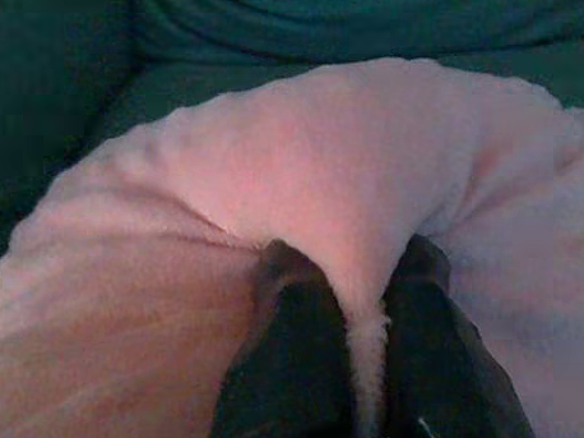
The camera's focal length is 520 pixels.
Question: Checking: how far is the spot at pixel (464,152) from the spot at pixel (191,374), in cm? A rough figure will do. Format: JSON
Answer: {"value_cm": 7}

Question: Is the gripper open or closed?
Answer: The gripper is mostly closed, with its two fingers only slightly apart.

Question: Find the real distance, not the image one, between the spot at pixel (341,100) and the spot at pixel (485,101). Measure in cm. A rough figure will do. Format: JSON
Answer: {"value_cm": 4}

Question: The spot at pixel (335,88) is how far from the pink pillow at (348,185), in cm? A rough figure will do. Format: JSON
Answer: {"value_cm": 3}

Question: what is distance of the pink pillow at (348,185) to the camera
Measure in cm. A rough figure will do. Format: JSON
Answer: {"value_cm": 9}

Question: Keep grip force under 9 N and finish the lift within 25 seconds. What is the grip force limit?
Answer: Under 9 N

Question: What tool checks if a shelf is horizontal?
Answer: A spirit level

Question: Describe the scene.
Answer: Two dark gripper fingers reach in from the bottom of the view, with soft pink material bunched around and between them. The pink material fills most of the picture, and a dark green, cushioned-looking surface is behind it.

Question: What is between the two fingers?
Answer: A fold of soft pink fabric is between the two dark fingers.

